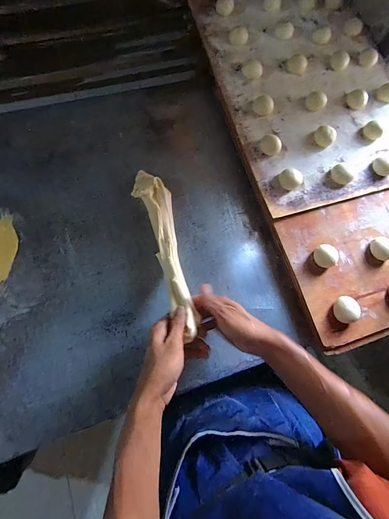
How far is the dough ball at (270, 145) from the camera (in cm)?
54.3
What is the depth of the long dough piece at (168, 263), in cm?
47.9
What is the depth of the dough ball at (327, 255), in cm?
49.3
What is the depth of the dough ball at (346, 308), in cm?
47.0
